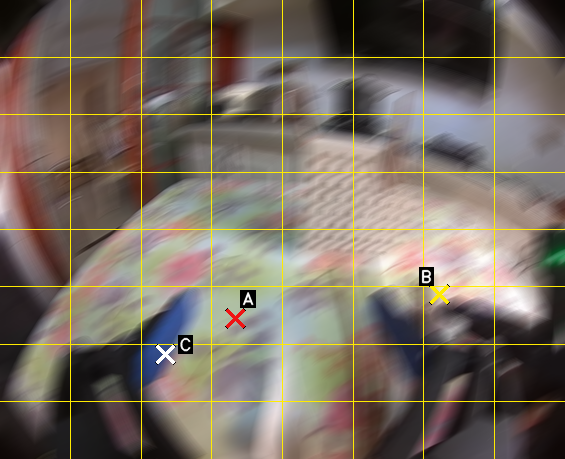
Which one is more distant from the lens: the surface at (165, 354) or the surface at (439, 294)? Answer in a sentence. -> From the camera's viewpoint, the farther of the surface at (165, 354) and the surface at (439, 294) is the surface at (439, 294).
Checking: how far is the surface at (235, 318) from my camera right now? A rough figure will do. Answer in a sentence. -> The range from the camera to the surface at (235, 318) is 205 millimeters.
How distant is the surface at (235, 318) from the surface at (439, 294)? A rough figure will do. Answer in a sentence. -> The distance separating the surface at (439, 294) and the surface at (235, 318) is roughly 256 millimeters.
